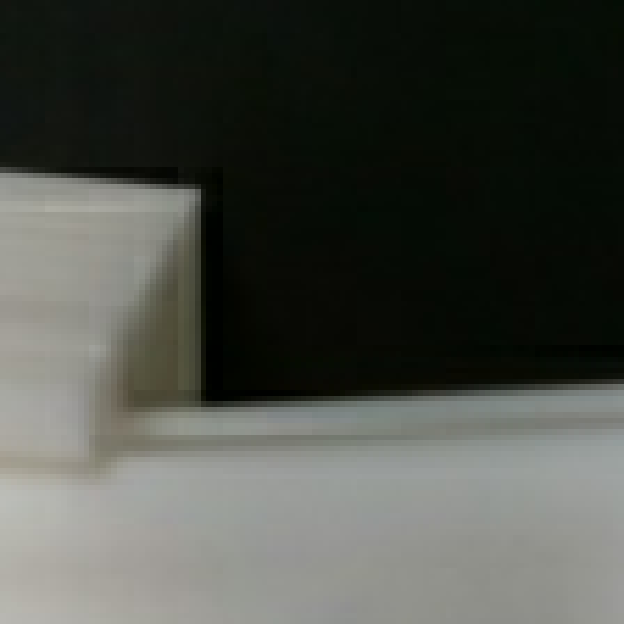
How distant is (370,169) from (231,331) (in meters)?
0.026

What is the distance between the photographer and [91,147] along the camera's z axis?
0.134m

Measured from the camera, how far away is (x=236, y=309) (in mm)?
136

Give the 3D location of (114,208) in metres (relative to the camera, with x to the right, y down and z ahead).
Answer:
(-0.029, -0.008, 0.131)

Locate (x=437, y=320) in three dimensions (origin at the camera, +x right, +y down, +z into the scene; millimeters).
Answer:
(19, 1, 135)

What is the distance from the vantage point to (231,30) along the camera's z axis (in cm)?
13.1

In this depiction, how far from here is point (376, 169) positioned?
132 mm

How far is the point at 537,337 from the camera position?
0.134m

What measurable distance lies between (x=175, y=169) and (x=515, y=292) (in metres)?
0.052

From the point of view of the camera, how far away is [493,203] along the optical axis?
0.132 metres

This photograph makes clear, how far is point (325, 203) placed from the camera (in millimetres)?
133

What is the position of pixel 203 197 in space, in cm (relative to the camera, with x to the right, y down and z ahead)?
(-1.6, -1.0, 13.4)

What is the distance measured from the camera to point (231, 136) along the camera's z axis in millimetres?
133

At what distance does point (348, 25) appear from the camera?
0.130m

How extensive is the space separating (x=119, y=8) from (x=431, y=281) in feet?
0.167
